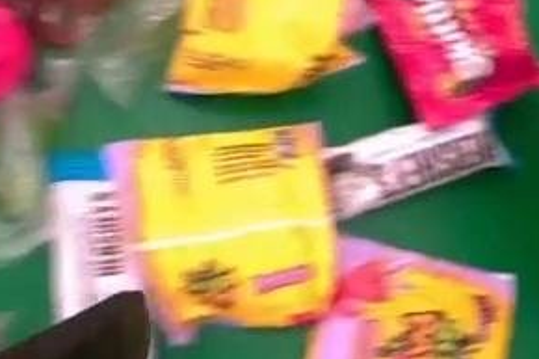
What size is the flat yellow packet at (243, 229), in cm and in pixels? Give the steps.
Actual size ≈ 7.5 cm
Edge pixels: (127, 243), (332, 219)
Apparent size = √((332 − 127)² + (243 − 219)²) = 206 px
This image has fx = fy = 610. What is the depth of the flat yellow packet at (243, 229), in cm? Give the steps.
Depth = focal length × actual size ÷ apparent size = 610 × 7.5 ÷ 206 = 22.2 cm
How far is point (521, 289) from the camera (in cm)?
24.7
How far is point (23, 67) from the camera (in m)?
0.215
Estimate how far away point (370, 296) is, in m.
0.233
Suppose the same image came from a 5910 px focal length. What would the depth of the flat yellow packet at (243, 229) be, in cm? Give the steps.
Depth = focal length × actual size ÷ apparent size = 5910 × 7.5 ÷ 206 = 215.2 cm
